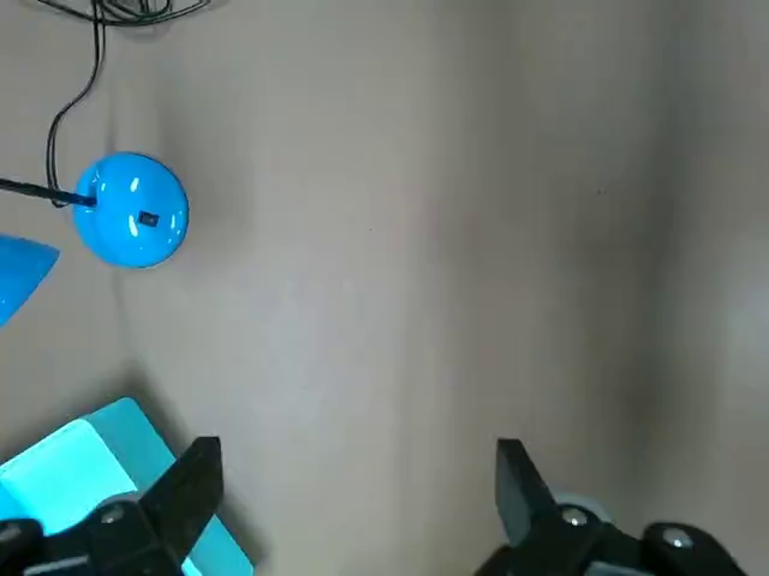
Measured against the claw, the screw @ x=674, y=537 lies right.
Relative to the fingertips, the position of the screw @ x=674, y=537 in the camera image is lower.
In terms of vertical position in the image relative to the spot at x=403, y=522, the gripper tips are further up.
